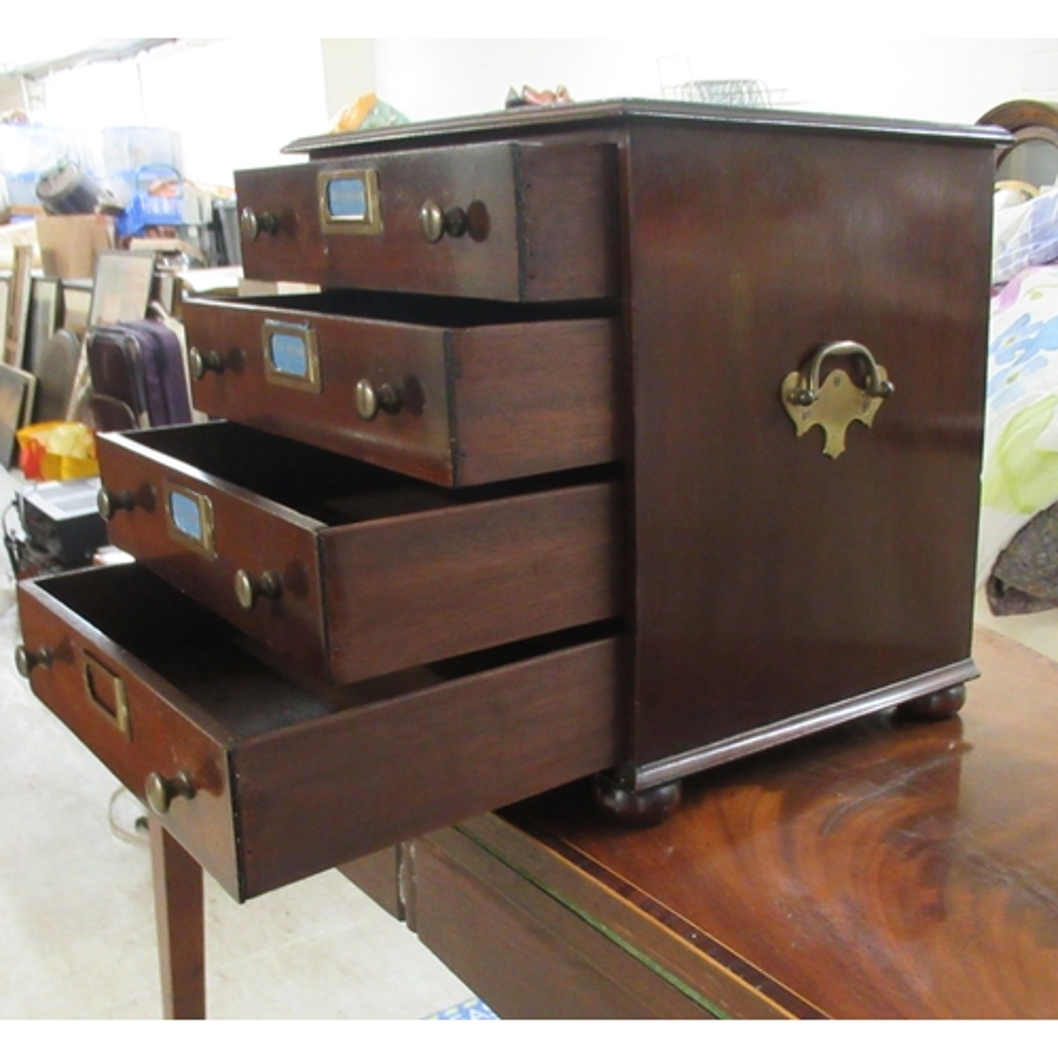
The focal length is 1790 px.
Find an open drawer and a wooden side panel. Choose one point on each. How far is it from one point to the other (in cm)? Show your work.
Open drawer: pixel (303, 739), depth ≈ 86.8 cm
Wooden side panel: pixel (731, 451), depth ≈ 95.3 cm
Offset in the image plane ≈ 26.0 cm
Depth offset = 95.3 - 86.8 = 8.5 cm
Distance = sqrt(offset in the image plane^2 + depth offset^2) = sqrt(26.0^2 + 8.5^2) = 27.4 cm
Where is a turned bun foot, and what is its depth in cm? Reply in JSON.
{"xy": [637, 800], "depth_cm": 96.9}
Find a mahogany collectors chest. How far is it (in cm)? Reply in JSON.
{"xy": [544, 475], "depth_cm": 98.9}
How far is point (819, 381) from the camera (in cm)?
97.9
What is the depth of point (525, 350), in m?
0.889
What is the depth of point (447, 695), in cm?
90.5
